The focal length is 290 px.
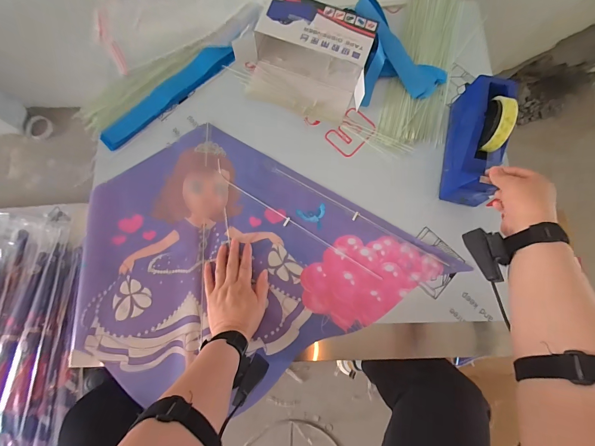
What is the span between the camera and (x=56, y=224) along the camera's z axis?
86.9 centimetres

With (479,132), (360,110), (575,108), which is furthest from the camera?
(575,108)

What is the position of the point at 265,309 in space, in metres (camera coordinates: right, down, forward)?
(-0.054, 0.143, 0.481)

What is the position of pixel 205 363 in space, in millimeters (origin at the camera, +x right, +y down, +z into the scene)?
(-113, 172, 354)

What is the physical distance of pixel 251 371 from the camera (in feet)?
1.358

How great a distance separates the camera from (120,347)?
1.581 feet

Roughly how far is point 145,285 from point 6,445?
0.644m

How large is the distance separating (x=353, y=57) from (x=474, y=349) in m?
0.589

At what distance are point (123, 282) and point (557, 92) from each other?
61.36 inches

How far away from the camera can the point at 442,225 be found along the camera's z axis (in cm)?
56.4

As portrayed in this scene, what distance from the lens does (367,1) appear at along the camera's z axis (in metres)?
0.576

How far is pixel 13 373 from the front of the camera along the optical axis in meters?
0.732

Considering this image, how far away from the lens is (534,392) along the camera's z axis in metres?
0.281

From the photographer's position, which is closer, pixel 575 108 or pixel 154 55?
pixel 154 55

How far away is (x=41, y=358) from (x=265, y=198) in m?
0.748

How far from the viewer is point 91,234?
0.509 m

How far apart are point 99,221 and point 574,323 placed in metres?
0.662

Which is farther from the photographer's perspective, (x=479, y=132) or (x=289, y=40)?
(x=289, y=40)

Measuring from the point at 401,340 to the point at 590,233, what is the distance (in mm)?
893

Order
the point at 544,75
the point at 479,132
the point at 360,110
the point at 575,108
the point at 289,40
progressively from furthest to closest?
the point at 544,75 > the point at 575,108 > the point at 360,110 > the point at 289,40 > the point at 479,132

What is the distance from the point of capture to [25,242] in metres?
0.817

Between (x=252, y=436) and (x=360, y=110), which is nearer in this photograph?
(x=360, y=110)

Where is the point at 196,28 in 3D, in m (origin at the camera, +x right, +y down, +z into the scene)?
(-0.216, -0.417, 0.619)
